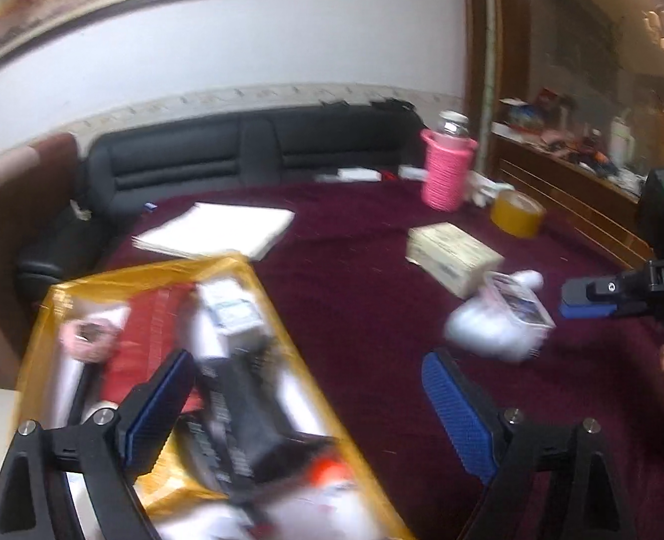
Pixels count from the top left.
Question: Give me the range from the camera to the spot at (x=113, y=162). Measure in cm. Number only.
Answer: 110.6

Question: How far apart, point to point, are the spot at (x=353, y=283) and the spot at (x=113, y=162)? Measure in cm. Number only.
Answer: 138.2

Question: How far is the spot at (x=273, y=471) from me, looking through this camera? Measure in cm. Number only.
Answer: 14.2

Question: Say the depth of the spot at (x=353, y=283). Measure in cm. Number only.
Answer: 35.8

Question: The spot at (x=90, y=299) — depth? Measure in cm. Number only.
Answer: 25.3

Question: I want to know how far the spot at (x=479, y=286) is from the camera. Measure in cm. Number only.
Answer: 34.3

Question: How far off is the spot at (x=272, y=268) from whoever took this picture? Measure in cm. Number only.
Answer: 37.5

